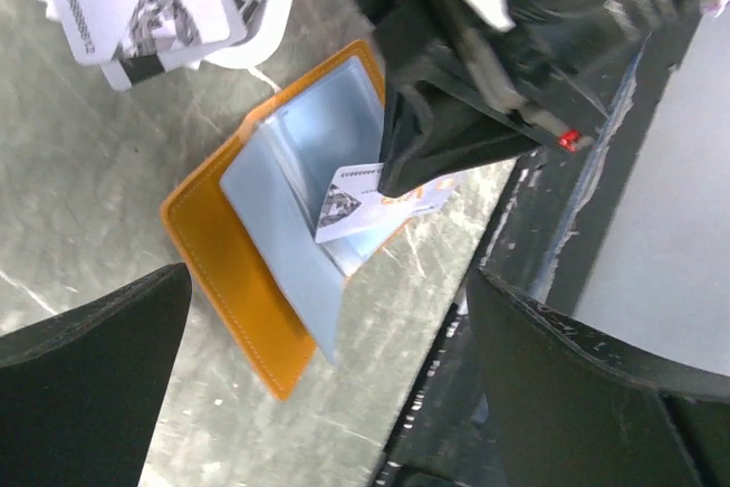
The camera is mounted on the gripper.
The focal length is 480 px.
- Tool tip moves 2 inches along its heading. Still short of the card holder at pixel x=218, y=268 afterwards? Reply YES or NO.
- NO
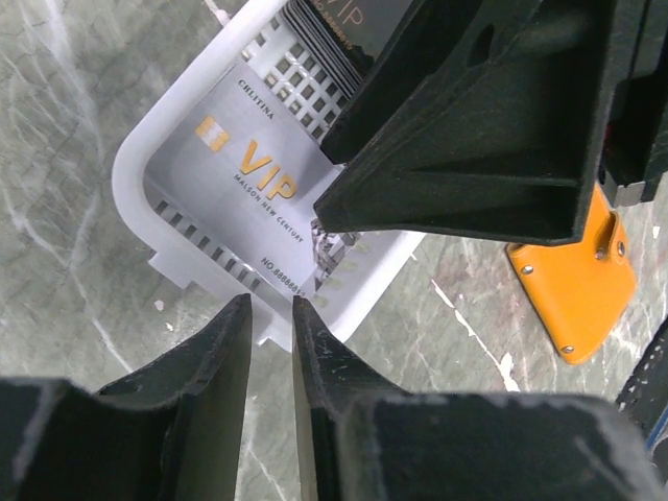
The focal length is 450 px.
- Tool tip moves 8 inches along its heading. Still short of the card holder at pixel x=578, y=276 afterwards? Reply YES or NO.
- NO
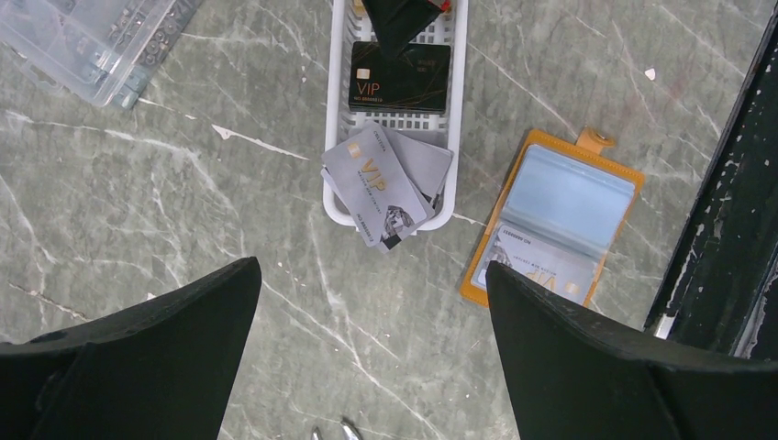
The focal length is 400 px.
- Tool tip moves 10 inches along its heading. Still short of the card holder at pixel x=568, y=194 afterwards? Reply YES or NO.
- NO
